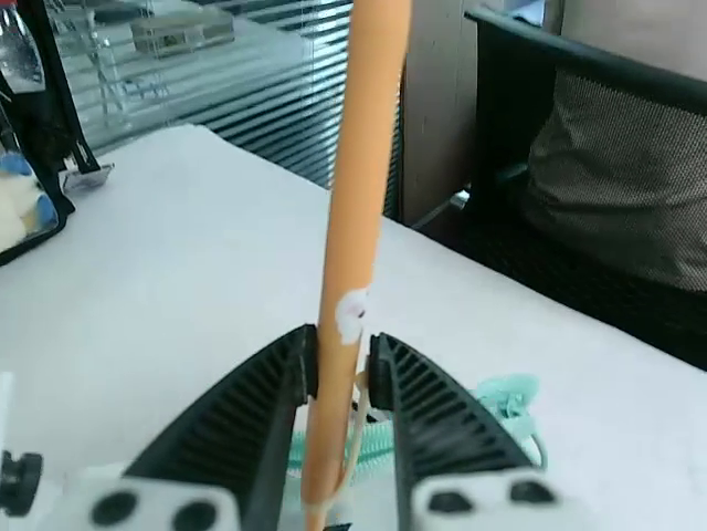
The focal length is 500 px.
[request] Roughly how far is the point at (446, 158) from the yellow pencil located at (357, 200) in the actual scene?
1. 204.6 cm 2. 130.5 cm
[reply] 2
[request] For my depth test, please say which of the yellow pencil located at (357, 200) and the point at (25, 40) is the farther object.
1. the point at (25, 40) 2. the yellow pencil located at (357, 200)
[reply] 1
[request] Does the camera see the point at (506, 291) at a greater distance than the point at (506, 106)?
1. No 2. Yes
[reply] 1
